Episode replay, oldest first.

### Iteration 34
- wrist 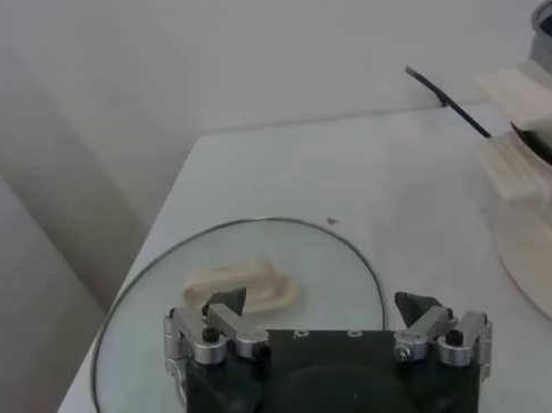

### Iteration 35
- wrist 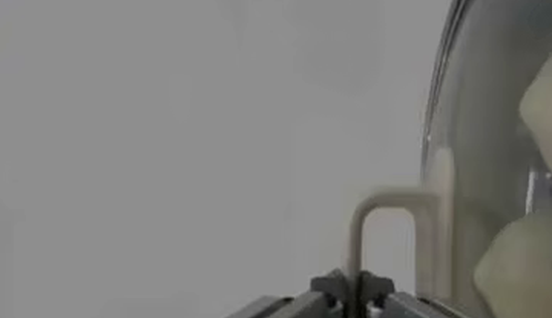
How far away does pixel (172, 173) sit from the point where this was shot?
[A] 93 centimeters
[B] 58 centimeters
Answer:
B
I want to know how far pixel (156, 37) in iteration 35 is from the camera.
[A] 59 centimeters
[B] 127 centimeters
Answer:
A
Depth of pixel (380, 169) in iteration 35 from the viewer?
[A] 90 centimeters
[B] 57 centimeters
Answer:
B
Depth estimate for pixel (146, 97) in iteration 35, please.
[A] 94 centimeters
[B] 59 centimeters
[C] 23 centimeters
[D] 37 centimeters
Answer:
B
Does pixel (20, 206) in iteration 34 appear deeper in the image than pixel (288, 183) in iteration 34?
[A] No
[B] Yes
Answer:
B
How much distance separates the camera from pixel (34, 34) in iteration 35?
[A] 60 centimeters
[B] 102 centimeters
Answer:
A
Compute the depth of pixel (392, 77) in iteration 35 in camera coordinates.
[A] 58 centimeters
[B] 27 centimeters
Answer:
A
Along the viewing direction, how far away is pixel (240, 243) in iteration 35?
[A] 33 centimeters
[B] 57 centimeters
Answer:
B
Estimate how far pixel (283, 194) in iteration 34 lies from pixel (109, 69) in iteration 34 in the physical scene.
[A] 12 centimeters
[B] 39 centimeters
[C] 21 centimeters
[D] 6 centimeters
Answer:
B
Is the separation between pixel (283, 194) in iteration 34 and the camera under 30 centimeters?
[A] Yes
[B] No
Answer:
B
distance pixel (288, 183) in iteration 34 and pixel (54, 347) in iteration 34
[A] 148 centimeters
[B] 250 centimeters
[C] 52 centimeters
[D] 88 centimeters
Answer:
C
